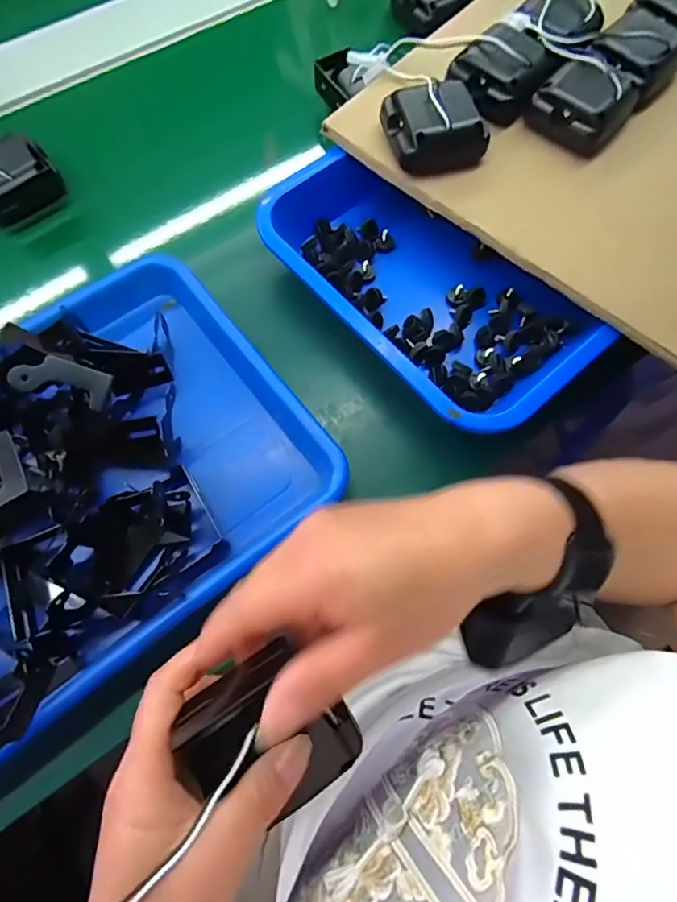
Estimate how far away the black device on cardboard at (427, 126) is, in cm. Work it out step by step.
Edge pixels: (382, 128), (488, 128)
Physical size ≈ 8.1 cm
Apparent size = 488 - 382 = 106 px
Focal length ≈ 480 px
Distance = focal length × physical size / apparent size = 480 × 8.1 / 106 = 36.7 cm
